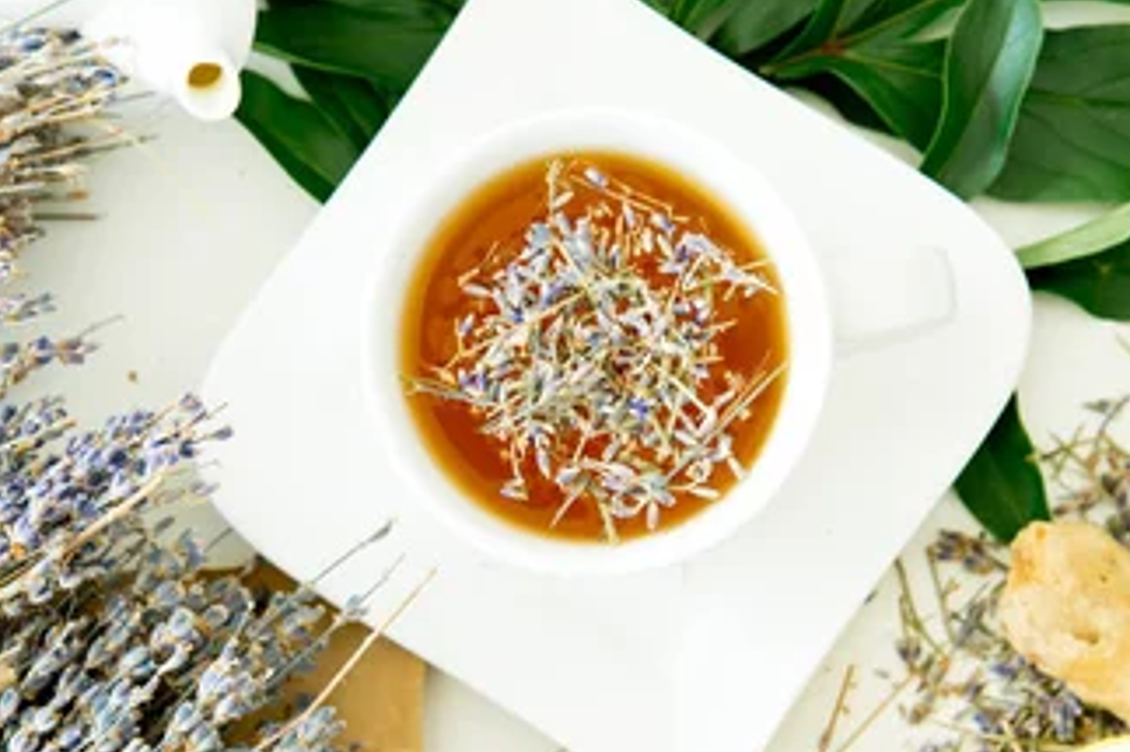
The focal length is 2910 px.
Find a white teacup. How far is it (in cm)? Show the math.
Pixel: (802, 285)
Opposite edges: (369, 382), (949, 271)
Apparent size = sqrt((949 - 369)**2 + (382 - 271)**2) = 591 px
True size ~ 10.4 cm
Depth = focal length * true size / apparent size = 2910 * 10.4 / 591 = 51.2 cm
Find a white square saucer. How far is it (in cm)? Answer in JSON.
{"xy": [746, 589], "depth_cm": 54.3}
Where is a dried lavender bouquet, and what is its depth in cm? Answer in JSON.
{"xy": [166, 736], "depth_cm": 51.4}
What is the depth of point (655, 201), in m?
0.517
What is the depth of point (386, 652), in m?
0.553
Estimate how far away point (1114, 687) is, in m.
0.544
